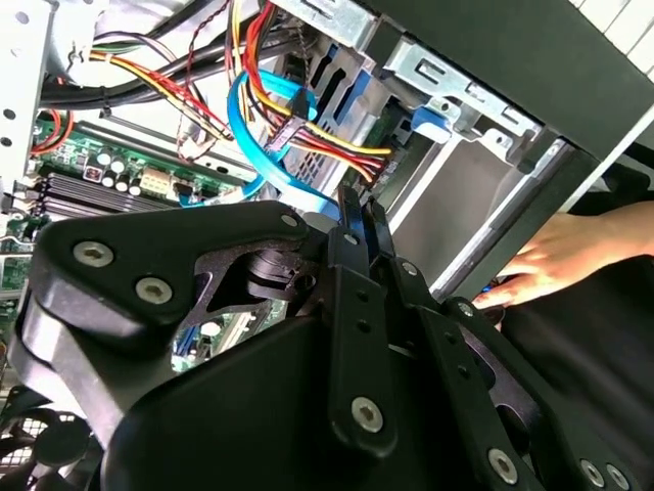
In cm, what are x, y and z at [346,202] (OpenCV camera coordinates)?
(0.8, -1.5, 15.0)

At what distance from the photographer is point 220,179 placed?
1.062ft

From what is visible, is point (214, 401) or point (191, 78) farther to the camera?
point (191, 78)

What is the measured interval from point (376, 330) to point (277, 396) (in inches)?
1.01

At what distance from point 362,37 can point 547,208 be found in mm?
128

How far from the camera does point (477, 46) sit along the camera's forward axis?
14.1 centimetres

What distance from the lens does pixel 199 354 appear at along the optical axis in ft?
1.418

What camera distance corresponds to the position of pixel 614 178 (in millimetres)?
845

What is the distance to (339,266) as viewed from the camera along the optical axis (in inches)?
3.92

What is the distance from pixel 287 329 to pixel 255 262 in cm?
3.0

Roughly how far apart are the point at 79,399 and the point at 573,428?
101mm

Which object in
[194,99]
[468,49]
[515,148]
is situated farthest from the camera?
[194,99]

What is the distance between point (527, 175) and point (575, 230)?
0.329 metres

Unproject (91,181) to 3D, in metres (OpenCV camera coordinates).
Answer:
(-0.170, -0.045, 0.290)

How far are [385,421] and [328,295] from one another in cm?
3.4

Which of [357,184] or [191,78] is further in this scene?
[191,78]

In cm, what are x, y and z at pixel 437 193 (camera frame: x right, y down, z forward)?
(7.7, -3.4, 27.6)

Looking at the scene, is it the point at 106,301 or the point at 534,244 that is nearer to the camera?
the point at 106,301

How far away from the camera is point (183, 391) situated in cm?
6.2

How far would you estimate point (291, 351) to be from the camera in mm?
80

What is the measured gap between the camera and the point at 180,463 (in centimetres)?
5.3

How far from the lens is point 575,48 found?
0.497 ft

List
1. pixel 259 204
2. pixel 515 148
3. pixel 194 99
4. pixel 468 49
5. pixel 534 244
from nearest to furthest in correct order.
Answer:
pixel 259 204, pixel 468 49, pixel 515 148, pixel 194 99, pixel 534 244
